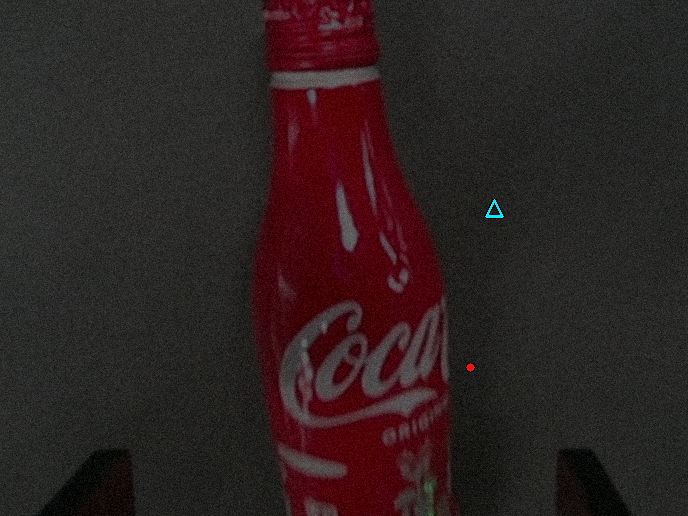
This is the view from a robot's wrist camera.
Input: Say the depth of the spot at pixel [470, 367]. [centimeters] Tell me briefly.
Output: The distance from the camera to the spot at pixel [470, 367] is 23.0 centimetres.
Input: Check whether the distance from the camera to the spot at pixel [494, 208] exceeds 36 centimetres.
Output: Nope.
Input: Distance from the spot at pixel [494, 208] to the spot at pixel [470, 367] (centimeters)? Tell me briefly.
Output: distance from the spot at pixel [470, 367] to the spot at pixel [494, 208] is roughly 5.2 centimetres
